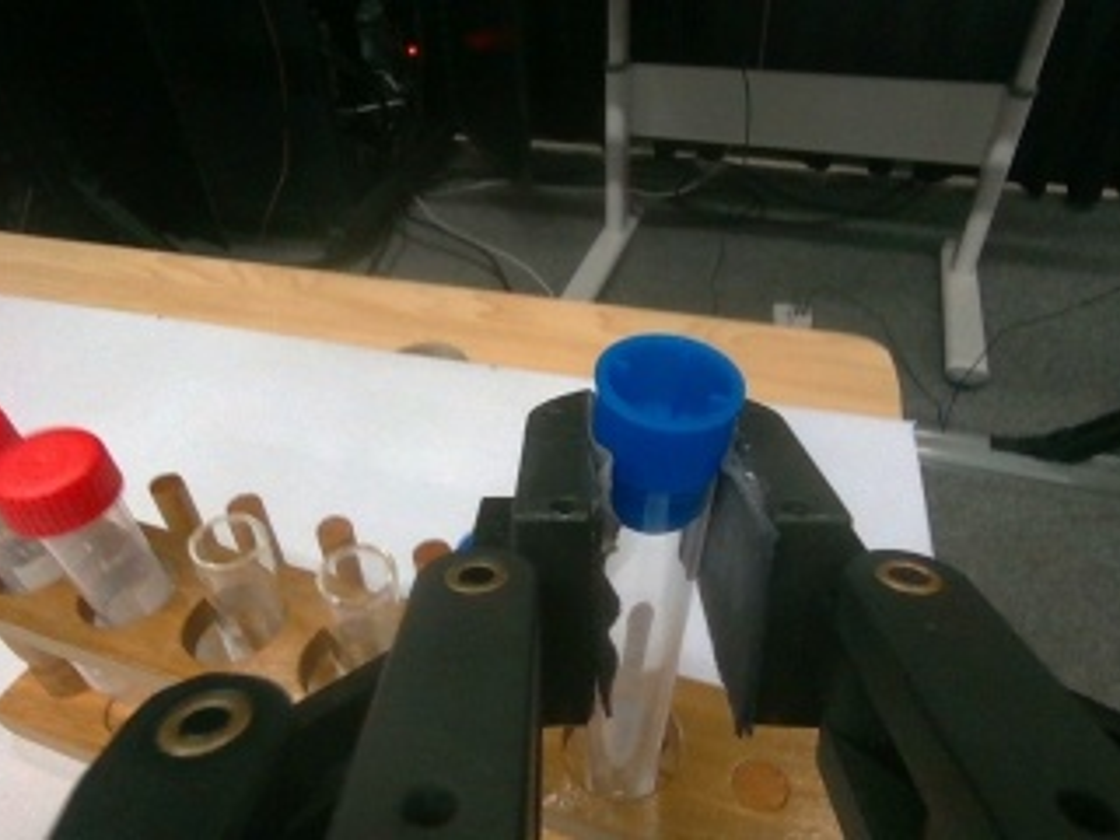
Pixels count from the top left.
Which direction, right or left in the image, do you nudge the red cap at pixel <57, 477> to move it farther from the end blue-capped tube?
Left.

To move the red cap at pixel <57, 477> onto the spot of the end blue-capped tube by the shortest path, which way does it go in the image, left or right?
Right.

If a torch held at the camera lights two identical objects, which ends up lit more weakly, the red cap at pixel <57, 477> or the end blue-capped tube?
The red cap.

